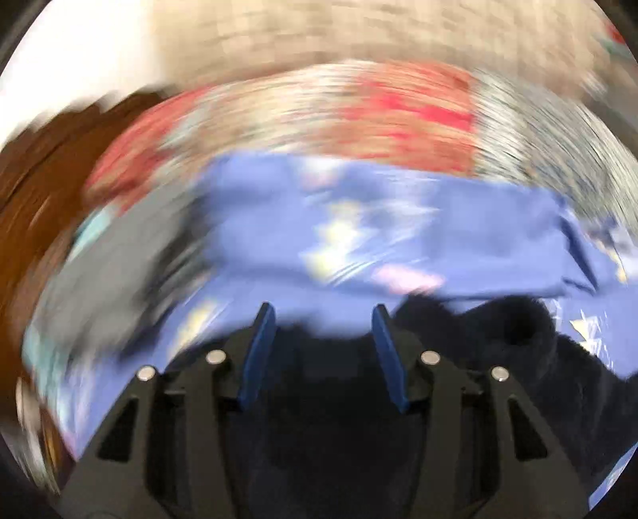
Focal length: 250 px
(1) does the camera sit more than 500 mm from the surface at 194,294
Solution: no
(2) So how much further back is the surface at 142,146 than the surface at 428,290, then (millimeters)? Tell me briefly.
Solution: Approximately 188 mm.
(3) Estimate the camera's range to the surface at 229,116. (Unit: millimeters) Tell me briefly.
Solution: The camera is 455 mm from the surface at 229,116.
(4) Is the surface at 343,193 out past 200 mm from the camera?
Solution: yes
(5) What depth would a depth sensor at the camera report for the surface at 275,263 (millimeters)? Tell me briefly.
Solution: Roughly 376 mm from the viewpoint.
